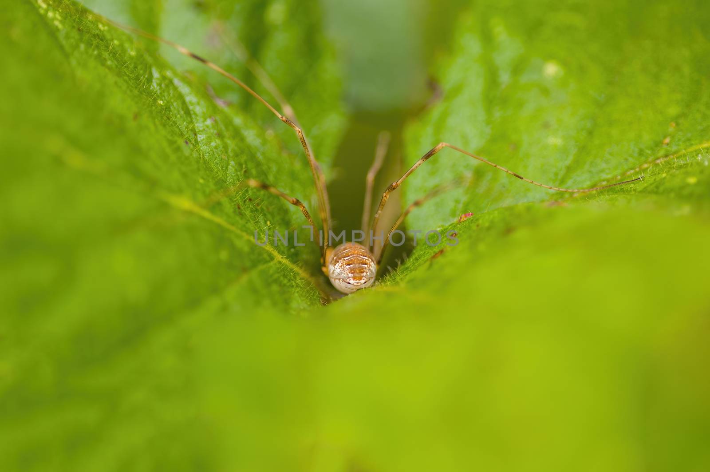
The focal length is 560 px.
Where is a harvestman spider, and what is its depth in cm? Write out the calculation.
Position in the image: (341, 256)
Edges: (94, 13), (623, 184)
Apparent size = sqrt((623 - 94)^2 + (184 - 13)^2) = 556 px
Real size: about 3.9 cm
Distance from the camera = focal length * real size / apparent size = 560 * 3.9 / 556 = 3.9 cm
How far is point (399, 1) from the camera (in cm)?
4.9
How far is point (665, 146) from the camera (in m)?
0.03
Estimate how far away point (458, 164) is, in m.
0.04
